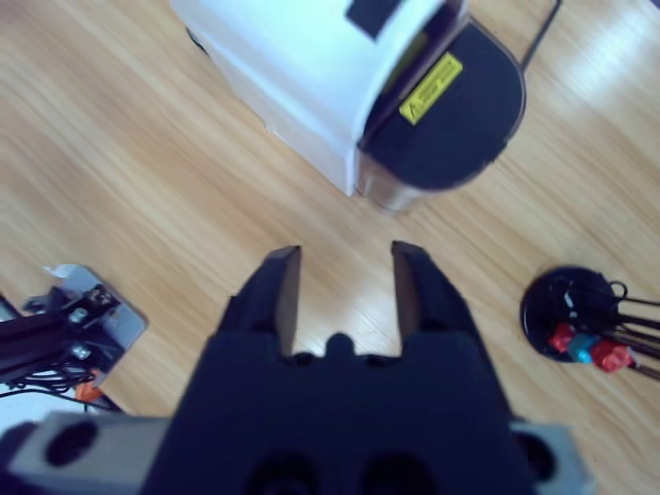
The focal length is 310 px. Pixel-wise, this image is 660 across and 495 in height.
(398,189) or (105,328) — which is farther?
(105,328)

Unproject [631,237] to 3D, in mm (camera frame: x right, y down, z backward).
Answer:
(337, -28, -345)

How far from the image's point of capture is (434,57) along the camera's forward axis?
17.9cm

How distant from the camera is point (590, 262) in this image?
1.142 ft

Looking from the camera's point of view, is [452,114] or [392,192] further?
[392,192]

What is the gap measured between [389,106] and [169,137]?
0.290 metres

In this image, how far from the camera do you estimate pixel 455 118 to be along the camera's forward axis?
184 mm

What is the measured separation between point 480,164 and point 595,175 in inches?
10.36

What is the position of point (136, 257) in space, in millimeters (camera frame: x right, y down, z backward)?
(-238, -6, -361)

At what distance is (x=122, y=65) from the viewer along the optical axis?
1.156 ft

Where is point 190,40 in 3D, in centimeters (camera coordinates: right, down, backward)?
(-17.1, -25.6, -34.9)

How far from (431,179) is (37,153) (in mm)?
461

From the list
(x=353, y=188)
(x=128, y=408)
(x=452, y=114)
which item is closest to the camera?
(x=452, y=114)

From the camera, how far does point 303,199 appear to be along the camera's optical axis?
35.4cm

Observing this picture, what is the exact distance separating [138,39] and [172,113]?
9.8 cm

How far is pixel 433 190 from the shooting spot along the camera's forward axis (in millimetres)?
188

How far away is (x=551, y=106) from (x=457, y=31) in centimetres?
24.1

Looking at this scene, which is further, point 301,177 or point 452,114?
point 301,177

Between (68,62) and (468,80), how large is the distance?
0.456m

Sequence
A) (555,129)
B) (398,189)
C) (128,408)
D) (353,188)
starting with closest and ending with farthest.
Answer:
1. (398,189)
2. (353,188)
3. (555,129)
4. (128,408)

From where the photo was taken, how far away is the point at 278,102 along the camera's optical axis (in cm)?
22.3

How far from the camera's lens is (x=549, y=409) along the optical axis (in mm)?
358

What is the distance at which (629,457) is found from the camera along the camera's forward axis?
0.358 meters
